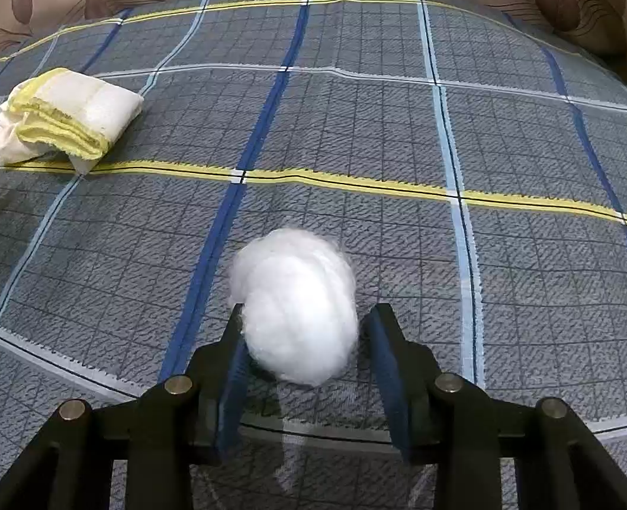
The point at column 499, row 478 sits 5.1 centimeters from the camera.
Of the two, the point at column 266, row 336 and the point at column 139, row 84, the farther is the point at column 139, row 84.
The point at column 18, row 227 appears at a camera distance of 15.6 centimeters.
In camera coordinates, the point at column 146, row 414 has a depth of 6.7 centimeters.
